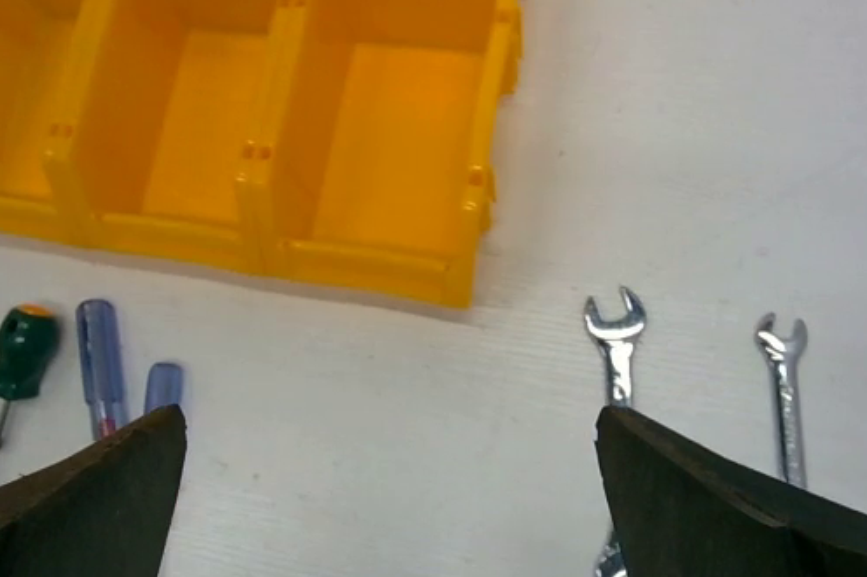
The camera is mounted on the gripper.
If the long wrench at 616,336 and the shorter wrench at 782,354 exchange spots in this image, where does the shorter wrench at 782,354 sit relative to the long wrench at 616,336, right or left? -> left
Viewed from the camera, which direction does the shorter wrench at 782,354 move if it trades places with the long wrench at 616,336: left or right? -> left
